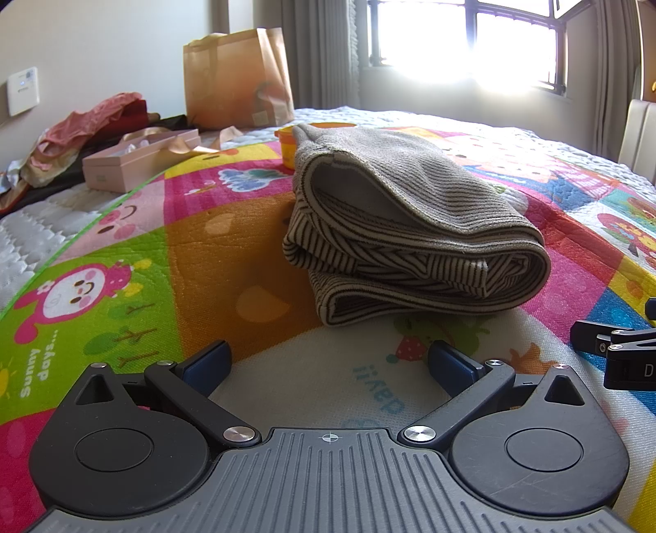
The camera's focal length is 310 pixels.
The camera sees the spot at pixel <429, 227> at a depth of 15.5 centimeters.
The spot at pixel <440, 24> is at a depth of 148.3 centimeters.
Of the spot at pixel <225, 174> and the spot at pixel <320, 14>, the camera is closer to the spot at pixel <225, 174>.
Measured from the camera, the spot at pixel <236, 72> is 74.2 centimeters away.
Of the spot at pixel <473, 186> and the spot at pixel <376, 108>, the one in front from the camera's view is the spot at pixel <473, 186>.
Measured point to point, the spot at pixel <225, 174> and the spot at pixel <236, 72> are 55.9 centimeters apart.
